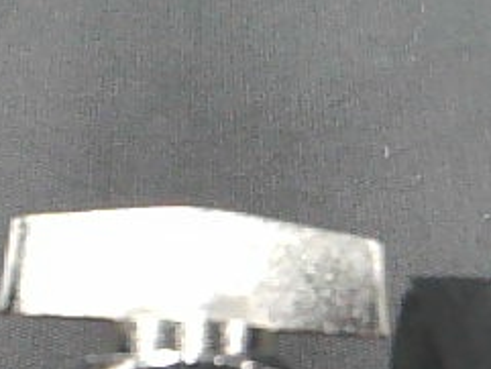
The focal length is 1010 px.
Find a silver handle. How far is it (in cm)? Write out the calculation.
Location: (194, 274)
Edge pixels: (191, 206), (191, 353)
Size in the image = 353 - 206 = 147 px
True size: about 1.7 cm
Distance = focal length * true size / size in the image = 1010 * 1.7 / 147 = 11.7 cm
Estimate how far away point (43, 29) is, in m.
0.44
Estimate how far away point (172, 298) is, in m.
0.11
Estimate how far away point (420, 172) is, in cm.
39.7
